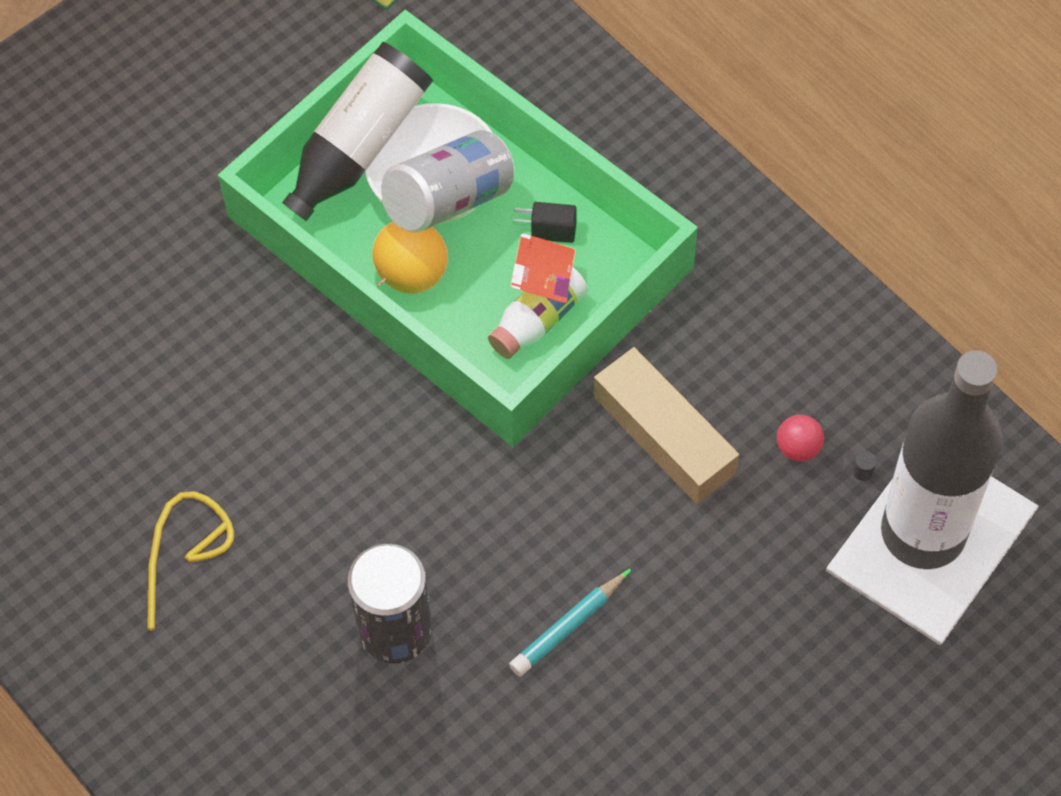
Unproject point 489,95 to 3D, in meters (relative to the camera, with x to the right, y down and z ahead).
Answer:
(-0.040, -0.297, 2.296)

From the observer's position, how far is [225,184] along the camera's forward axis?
224.1 cm

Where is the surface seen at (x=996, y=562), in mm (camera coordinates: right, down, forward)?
(405, 144, 2035)

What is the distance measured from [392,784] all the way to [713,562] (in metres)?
0.35

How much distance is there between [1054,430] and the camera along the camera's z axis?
121.04 inches

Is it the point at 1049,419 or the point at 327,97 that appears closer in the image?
the point at 327,97

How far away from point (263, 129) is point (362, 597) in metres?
0.59

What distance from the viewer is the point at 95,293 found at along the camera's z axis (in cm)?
226.5

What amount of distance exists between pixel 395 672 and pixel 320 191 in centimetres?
47.3

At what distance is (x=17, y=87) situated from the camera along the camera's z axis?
2378 mm

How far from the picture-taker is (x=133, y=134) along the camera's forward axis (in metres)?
2.35

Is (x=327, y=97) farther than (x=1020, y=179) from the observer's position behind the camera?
No

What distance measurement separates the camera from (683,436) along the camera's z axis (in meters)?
2.14

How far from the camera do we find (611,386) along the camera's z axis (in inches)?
85.19

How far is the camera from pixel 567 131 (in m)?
2.25

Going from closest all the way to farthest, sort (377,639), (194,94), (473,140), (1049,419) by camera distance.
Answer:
(377,639)
(473,140)
(194,94)
(1049,419)

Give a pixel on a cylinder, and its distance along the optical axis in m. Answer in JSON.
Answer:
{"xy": [864, 466], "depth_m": 2.141}

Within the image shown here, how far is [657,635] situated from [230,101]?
715 millimetres
